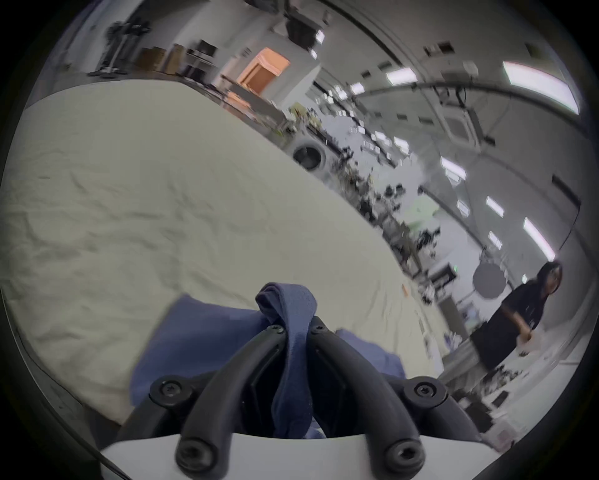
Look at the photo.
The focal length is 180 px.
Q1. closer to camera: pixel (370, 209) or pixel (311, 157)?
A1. That's pixel (311, 157).

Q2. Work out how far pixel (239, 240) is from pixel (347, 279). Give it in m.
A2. About 0.325 metres, straight-line.

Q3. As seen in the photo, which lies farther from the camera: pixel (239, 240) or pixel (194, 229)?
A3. Pixel (239, 240) lies farther out.

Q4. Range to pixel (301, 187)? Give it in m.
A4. Roughly 0.734 metres from the viewpoint.

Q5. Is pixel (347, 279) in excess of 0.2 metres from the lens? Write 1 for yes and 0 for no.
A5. 1

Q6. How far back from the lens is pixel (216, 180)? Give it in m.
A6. The depth is 0.352 metres.

